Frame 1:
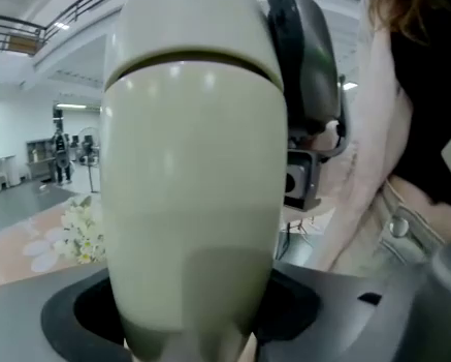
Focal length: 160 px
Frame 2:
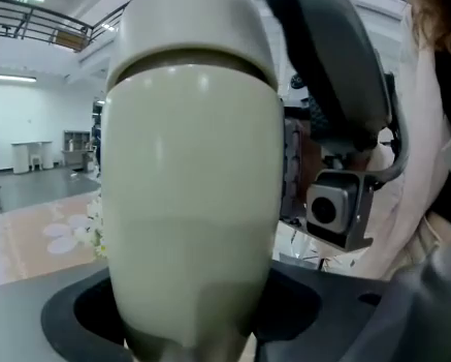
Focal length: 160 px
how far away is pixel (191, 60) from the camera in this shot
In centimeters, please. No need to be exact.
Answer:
11 cm
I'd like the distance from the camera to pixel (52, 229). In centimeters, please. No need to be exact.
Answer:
22 cm
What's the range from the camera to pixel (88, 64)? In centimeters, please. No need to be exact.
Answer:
186 cm
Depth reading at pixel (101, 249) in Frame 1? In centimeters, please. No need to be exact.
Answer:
23 cm
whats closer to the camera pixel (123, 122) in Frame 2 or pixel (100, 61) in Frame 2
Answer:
pixel (123, 122) in Frame 2
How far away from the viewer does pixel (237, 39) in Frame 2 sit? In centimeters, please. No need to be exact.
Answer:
12 cm
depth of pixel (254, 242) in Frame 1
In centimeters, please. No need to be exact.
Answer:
12 cm
